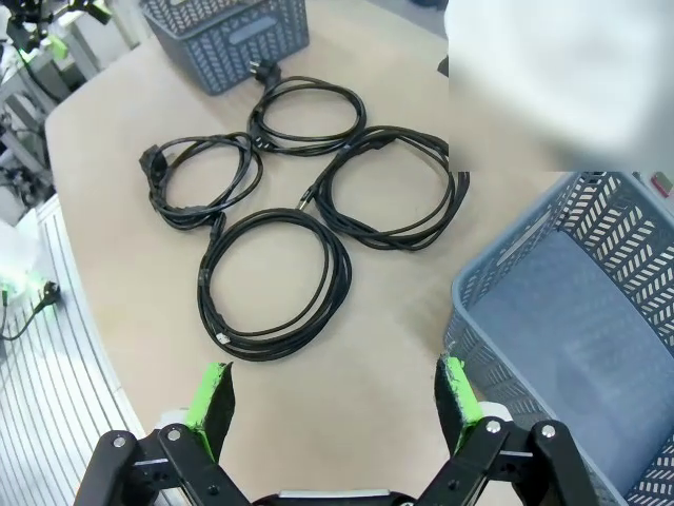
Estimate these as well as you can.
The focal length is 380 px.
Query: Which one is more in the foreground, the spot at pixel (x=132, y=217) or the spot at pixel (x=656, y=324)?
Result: the spot at pixel (x=656, y=324)
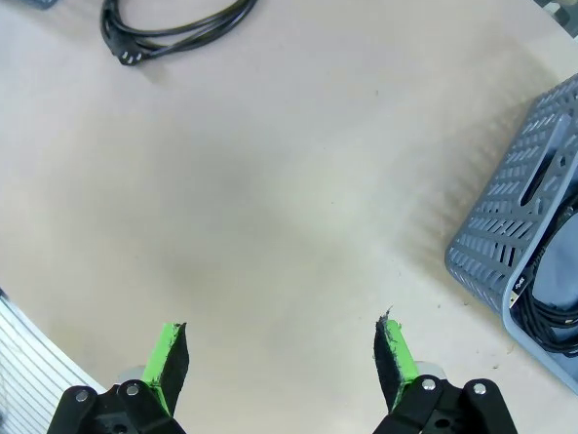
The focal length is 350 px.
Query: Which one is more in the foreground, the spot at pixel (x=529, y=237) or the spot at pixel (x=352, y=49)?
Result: the spot at pixel (x=529, y=237)
